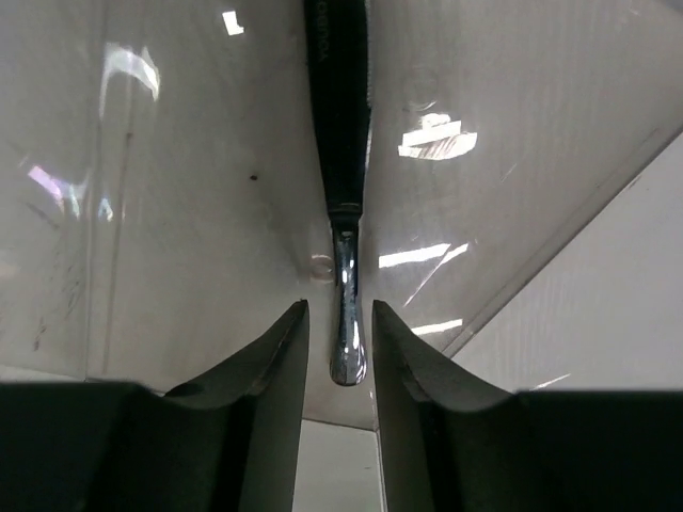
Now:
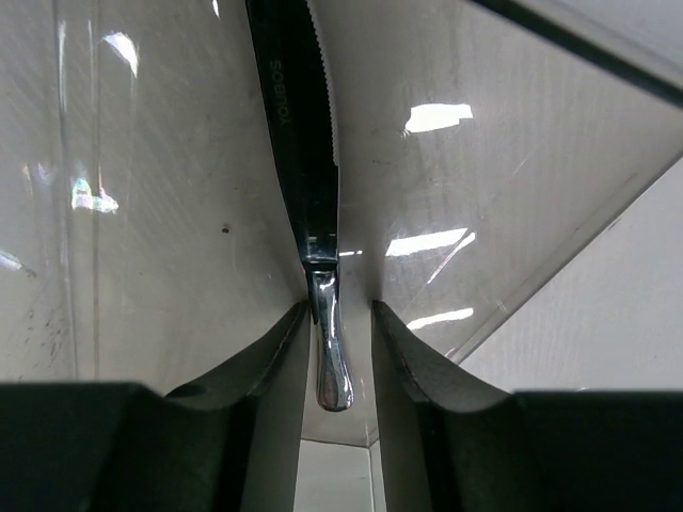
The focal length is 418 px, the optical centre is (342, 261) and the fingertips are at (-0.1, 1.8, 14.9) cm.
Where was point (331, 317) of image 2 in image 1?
[350, 278]
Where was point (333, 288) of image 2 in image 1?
[352, 249]
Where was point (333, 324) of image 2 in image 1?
[351, 287]
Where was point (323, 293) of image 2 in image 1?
[344, 251]
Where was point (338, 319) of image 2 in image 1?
[356, 283]
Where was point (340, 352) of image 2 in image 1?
[356, 316]
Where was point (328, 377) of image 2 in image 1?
[342, 345]
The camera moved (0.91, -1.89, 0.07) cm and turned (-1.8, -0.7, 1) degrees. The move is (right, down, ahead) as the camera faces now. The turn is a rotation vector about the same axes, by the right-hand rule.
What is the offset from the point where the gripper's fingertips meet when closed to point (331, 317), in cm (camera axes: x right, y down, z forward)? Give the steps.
Match in image 1: (350, 278)
Lens distortion: small
With the camera's turn undone = (350, 278) rotated by (1.8, 0.7, -1) degrees = (355, 265)
Shift in y = 265 − 317 = -52 px
Pixels from centre = 265 − 261 = 4 px
Depth = (focal length × move down − pixels from centre × move ahead) / shift = (418 × (-1.89) − 4 × 0.07) / (-52) = (-790.02 − 0.28) / (-52) = -790.3 / (-52) = 15.2 cm
Right of the camera = (x − centre x) × depth / focal length = (331 − 342) × 15.2 / 418 = -0.4 cm
Down from the camera = (y − centre y) × depth / focal length = (317 − 261) × 15.2 / 418 = 2.0 cm
From the fingertips = (right, down, depth) − fingertips = (-0.4, 2.0, 15.2) − (-0.1, 1.8, 14.9) = (-0.3, 0.2, 0.3) cm
Between the fingers? yes
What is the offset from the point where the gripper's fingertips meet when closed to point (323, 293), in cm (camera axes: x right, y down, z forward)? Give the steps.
Match in image 1: (344, 251)
Lens distortion: small
With the camera's turn undone = (344, 251) rotated by (1.8, 0.7, -1) degrees = (349, 238)
Shift in y = 238 − 293 = -55 px
Pixels from centre = 238 − 261 = -23 px
Depth = (focal length × move down − pixels from centre × move ahead) / shift = (418 × (-1.89) − (-23) × 0.07) / (-55) = (-790.02 − (-1.61)) / (-55) = -788.41 / (-55) = 14.3 cm
Right of the camera = (x − centre x) × depth / focal length = (323 − 342) × 14.3 / 418 = -0.7 cm
Down from the camera = (y − centre y) × depth / focal length = (293 − 261) × 14.3 / 418 = 1.1 cm
From the fingertips = (right, down, depth) − fingertips = (-0.7, 1.1, 14.3) − (-0.1, 1.8, 14.9) = (-0.6, -0.7, -0.6) cm
Between the fingers? yes
